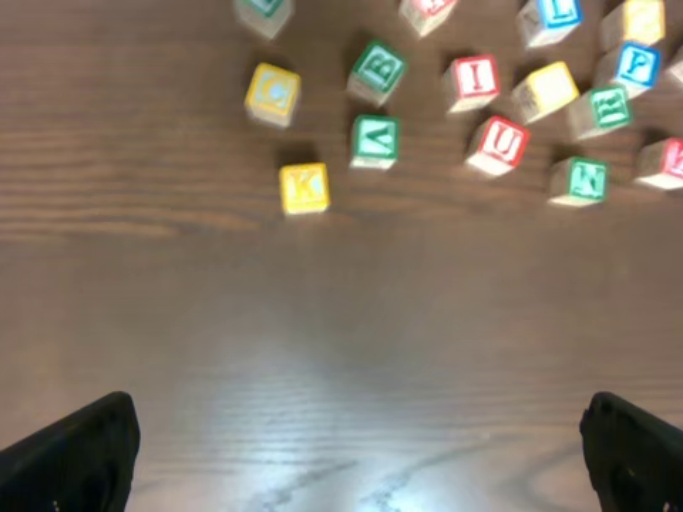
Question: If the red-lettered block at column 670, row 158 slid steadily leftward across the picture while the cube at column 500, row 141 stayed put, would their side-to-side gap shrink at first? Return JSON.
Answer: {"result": "yes"}

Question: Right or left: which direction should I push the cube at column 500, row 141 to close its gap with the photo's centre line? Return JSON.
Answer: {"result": "left"}

